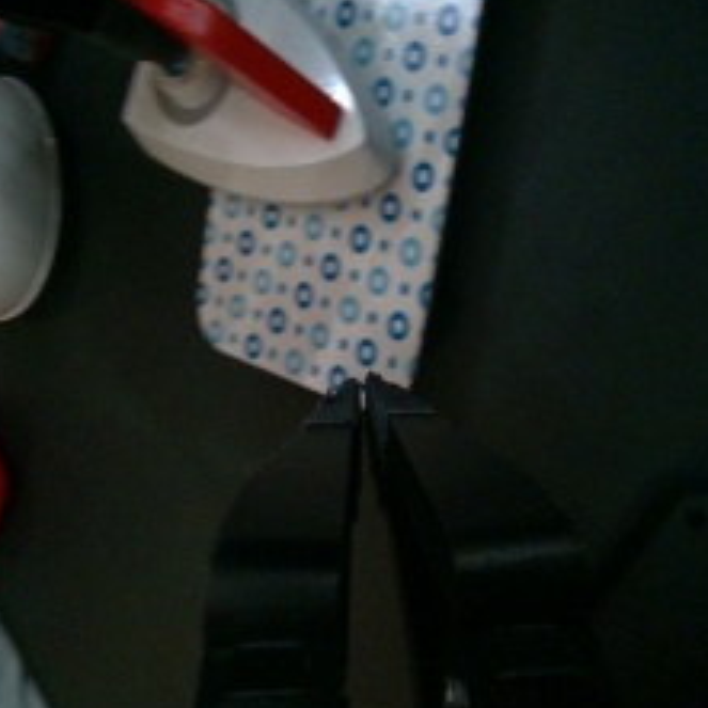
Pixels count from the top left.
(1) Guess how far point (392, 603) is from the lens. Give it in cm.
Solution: roughly 24.8 centimetres
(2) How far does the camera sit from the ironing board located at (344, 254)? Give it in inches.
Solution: roughly 8.5 inches
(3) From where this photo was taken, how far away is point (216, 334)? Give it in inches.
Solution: roughly 9.6 inches
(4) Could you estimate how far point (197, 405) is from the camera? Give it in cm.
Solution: roughly 29.2 centimetres
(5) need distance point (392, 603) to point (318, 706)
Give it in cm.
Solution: roughly 19.1 centimetres
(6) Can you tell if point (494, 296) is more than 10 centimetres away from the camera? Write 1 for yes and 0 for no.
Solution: 1
